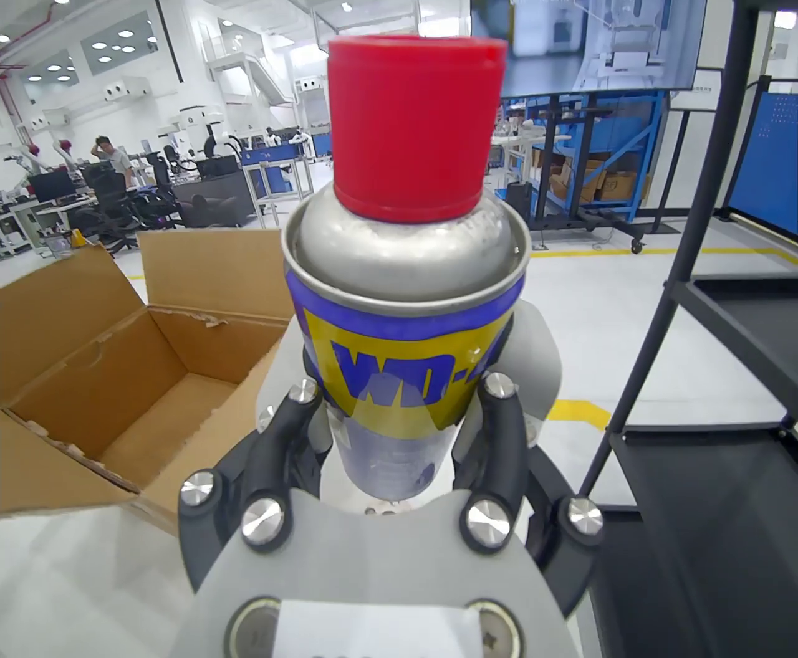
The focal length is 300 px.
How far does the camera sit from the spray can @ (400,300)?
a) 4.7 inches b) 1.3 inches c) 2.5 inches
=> c
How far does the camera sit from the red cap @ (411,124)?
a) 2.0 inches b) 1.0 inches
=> a
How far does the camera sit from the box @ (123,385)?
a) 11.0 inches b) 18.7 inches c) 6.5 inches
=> b
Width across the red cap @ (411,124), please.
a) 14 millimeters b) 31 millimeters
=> b
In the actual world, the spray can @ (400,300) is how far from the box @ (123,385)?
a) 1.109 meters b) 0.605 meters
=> b
